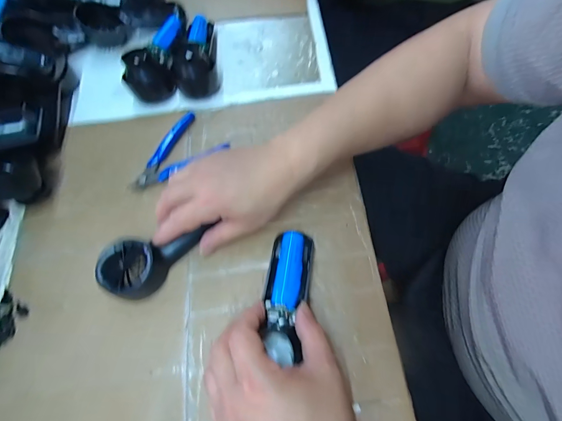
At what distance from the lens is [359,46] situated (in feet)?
2.323

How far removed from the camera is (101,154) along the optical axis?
0.386 m

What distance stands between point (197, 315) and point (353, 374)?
15.7 cm

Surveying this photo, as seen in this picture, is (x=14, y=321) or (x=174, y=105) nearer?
(x=14, y=321)

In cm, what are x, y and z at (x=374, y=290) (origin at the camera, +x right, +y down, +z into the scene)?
(9.5, 8.1, 30.3)

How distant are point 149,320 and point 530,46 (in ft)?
1.319

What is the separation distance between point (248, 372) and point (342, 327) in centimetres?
11.5

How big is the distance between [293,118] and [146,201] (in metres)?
0.209

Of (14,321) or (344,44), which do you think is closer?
(14,321)

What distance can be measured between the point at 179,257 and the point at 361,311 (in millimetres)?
195

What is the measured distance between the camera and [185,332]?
295 mm

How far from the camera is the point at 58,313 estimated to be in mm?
306

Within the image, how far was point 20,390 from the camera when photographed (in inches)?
10.94

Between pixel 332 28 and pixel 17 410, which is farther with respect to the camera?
pixel 332 28

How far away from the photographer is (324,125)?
0.905 feet

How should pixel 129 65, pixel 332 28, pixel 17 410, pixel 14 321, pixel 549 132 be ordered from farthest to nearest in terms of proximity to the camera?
pixel 332 28
pixel 129 65
pixel 14 321
pixel 17 410
pixel 549 132

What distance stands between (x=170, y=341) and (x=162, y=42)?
386 millimetres

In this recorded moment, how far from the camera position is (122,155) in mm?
382

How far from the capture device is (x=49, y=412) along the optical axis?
0.269 meters

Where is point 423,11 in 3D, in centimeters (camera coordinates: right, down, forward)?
(29.7, -41.5, 61.8)

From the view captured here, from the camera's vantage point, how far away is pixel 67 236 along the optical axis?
1.108ft

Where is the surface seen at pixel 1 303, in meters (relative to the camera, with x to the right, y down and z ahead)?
(-0.291, 0.097, 0.318)

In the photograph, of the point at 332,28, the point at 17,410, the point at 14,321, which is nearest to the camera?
the point at 17,410
